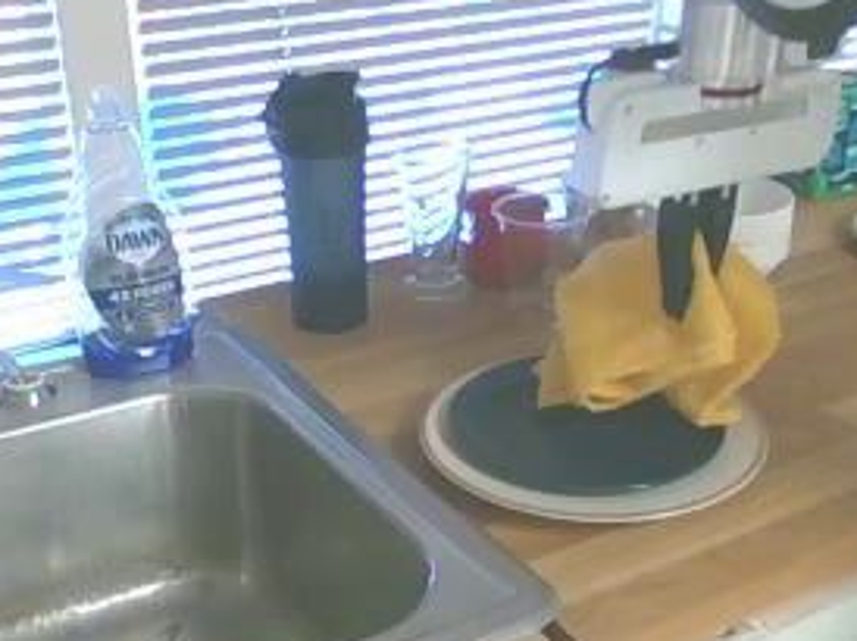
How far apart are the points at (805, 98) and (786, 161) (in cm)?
4.2
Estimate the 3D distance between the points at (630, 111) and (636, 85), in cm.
1.7
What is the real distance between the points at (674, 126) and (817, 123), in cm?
12.3
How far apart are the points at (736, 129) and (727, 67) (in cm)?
6.2
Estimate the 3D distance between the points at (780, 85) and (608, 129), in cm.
12.8
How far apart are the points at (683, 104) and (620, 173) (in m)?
0.06
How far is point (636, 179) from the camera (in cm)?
78.2
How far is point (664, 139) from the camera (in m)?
0.78
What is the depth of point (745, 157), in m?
0.82
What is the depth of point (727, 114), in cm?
79.9
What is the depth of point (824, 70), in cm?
80.7
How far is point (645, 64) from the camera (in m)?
0.76
